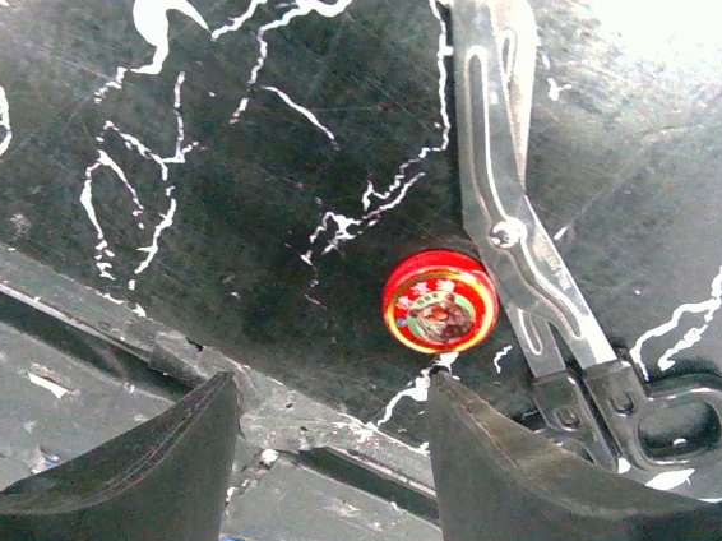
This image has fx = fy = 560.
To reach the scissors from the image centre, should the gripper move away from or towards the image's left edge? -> Away from
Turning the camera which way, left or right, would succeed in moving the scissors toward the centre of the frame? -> Right
